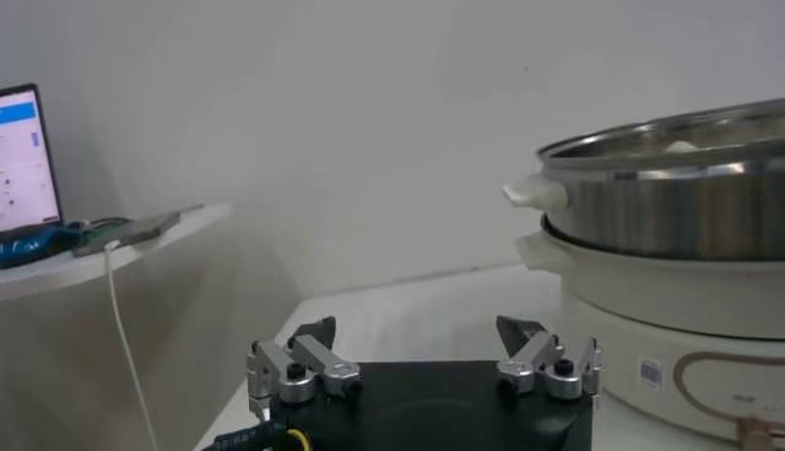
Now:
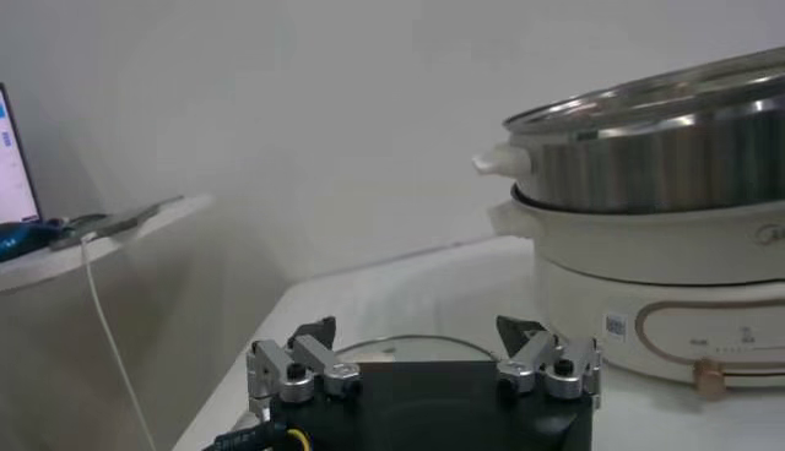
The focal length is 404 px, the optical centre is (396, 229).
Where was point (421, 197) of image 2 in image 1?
[440, 219]
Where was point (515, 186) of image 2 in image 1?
[545, 217]
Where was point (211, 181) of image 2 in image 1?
[231, 191]
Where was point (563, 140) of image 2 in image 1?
[601, 178]
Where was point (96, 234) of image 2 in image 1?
[119, 242]
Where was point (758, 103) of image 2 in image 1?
out of view
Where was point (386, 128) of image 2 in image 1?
[410, 148]
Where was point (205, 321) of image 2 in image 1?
[214, 331]
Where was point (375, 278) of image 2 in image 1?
[390, 299]
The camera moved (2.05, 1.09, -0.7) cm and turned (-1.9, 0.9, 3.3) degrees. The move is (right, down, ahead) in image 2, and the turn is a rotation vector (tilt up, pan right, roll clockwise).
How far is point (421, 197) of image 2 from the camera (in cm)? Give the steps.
Same point in image 1: (440, 219)
Lens distortion: small
With the camera's turn undone = (440, 219) rotated by (1.9, -0.9, -3.3) degrees = (433, 203)
Disparity in x = 433 - 421 = 12 px
Pixels from centre = 433 - 396 = 37 px
Depth = (focal length * move right - pixels from centre * move ahead) / disparity = (404 * 2.05 - 37 * (-0.7)) / 12 = (828.2 - (-25.9)) / 12 = 854.1 / 12 = 71.2 cm
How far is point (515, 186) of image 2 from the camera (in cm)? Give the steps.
Same point in image 1: (545, 217)
Lens distortion: small
With the camera's turn undone = (545, 217) rotated by (1.9, -0.9, -3.3) degrees = (537, 195)
Disparity in x = 537 - 515 = 22 px
Pixels from centre = 537 - 396 = 141 px
Depth = (focal length * move right - pixels from centre * move ahead) / disparity = (404 * 2.05 - 141 * (-0.7)) / 22 = (828.2 - (-98.7)) / 22 = 926.9 / 22 = 42.1 cm
